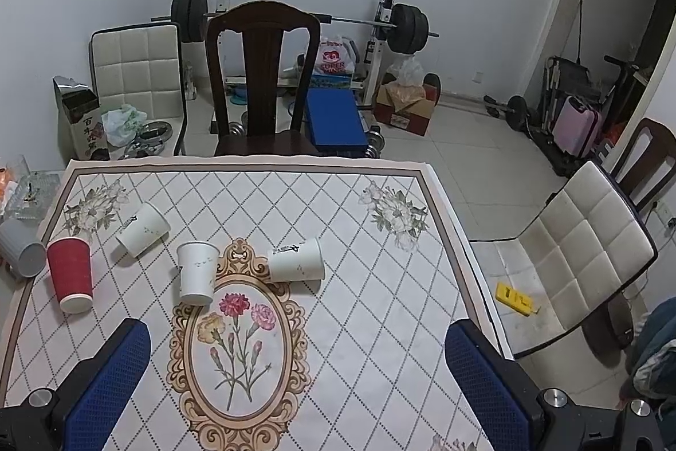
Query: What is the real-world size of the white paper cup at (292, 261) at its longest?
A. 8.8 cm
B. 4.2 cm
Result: A
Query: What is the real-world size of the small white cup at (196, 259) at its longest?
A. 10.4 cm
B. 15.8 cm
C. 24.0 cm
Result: A
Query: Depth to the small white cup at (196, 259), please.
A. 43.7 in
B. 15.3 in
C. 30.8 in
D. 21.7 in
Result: D
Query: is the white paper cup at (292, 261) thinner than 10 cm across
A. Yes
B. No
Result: A
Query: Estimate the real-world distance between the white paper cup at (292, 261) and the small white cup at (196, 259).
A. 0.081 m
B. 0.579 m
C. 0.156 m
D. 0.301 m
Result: C
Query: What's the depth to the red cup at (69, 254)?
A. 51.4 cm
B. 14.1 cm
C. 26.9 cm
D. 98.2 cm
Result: A
